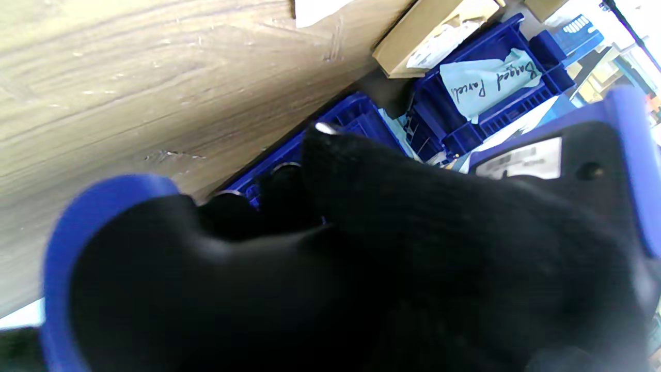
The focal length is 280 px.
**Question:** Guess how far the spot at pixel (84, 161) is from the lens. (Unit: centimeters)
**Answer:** 19.4 cm.

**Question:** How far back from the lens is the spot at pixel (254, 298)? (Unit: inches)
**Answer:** 2.6 in.

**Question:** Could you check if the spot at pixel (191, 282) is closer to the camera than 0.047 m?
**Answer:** No.

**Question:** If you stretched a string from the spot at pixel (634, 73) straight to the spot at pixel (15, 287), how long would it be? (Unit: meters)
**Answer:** 1.516 m.

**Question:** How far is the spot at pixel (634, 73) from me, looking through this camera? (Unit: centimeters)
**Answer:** 88.2 cm.

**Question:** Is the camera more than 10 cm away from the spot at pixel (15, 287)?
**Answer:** Yes.

